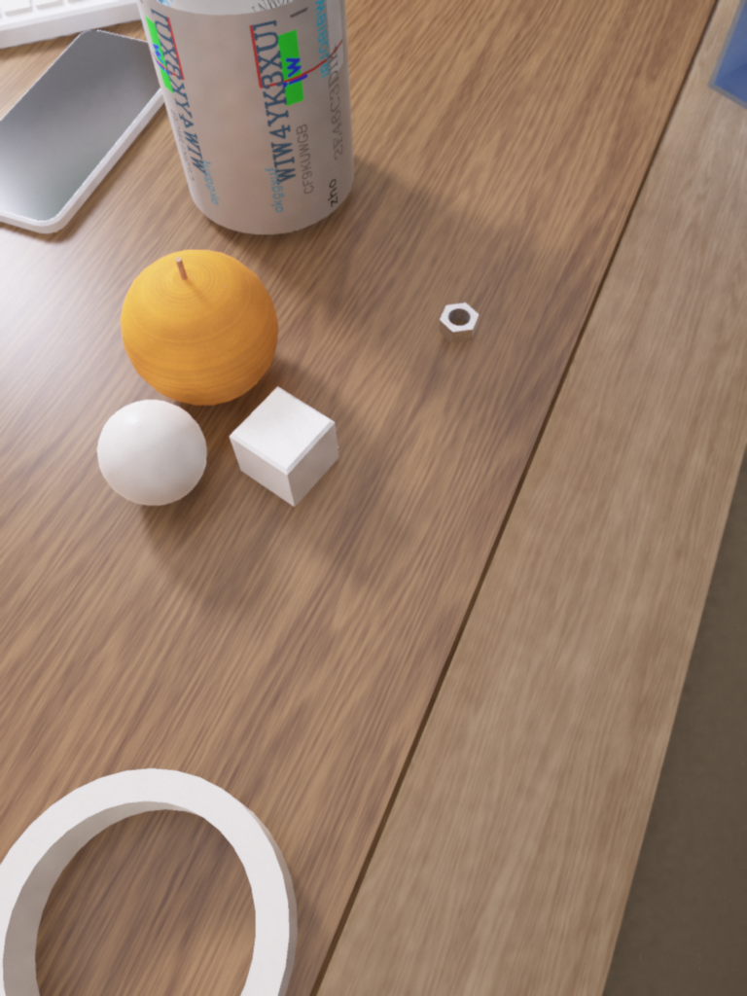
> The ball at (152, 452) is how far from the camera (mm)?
297
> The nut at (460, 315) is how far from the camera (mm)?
371
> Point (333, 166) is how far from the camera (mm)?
380
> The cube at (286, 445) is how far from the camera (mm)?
308
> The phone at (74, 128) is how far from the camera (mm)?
434
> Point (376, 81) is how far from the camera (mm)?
461
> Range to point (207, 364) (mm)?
311
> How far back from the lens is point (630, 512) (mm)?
1042
